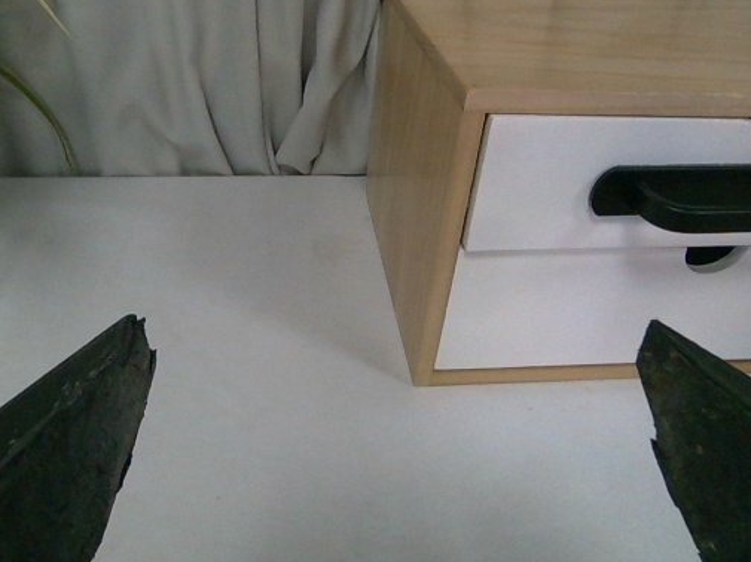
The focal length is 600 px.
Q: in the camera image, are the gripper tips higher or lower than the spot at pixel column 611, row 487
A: The gripper tips are higher in the camera image.
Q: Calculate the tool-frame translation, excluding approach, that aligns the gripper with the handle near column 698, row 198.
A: Go 17.3 centimeters to the right and 6.7 centimeters down.
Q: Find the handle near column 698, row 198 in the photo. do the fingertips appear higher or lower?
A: In the photo, the fingertips appear lower than the handle near column 698, row 198.
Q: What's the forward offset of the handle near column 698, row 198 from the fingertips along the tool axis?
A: Looks like 18.3 centimeters.
